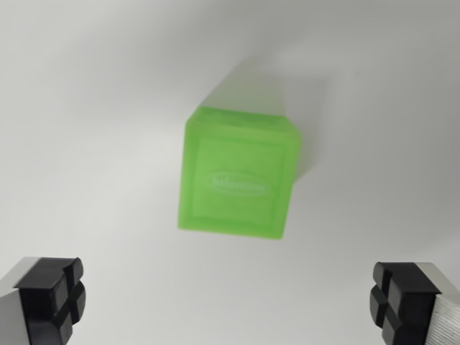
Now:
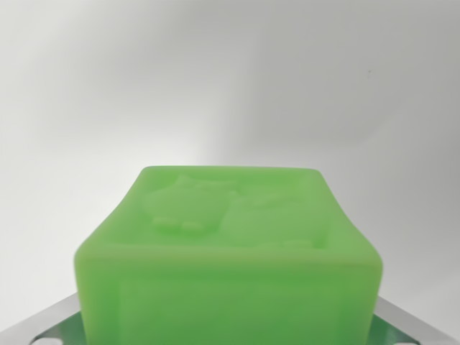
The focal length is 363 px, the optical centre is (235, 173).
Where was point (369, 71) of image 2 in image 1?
[360, 76]
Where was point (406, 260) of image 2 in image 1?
[375, 242]
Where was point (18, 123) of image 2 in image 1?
[55, 89]
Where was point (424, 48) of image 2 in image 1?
[406, 61]
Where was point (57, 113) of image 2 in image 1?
[91, 84]
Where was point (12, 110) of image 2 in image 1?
[51, 77]
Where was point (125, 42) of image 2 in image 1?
[157, 29]
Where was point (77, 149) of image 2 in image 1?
[104, 117]
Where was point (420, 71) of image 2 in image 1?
[401, 80]
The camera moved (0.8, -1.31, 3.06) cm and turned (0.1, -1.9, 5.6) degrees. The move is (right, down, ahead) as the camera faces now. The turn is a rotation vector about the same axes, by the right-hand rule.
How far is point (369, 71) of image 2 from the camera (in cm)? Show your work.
In image 1: (360, 76)
Lens distortion: small
Without the rotation = (360, 76) rotated by (-0.1, 1.9, -5.6) degrees = (363, 63)
Shift in y = 63 - 71 = -8 px, too small to triangulate
Estimated depth ≈ 17.4 cm
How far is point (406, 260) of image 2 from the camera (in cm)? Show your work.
In image 1: (375, 242)
Lens distortion: small
Without the rotation = (375, 242) rotated by (-0.1, 1.9, -5.6) degrees = (395, 229)
Shift in y = 229 - 260 = -31 px
Pixels from centre = 229 - 173 = 56 px
Depth = (focal length * move down - pixels from centre * move ahead) / shift = (363 * (-1.31) - 56 * 3.06) / (-31) = (-475.53 - 171.36) / (-31) = -646.89 / (-31) = 20.9 cm
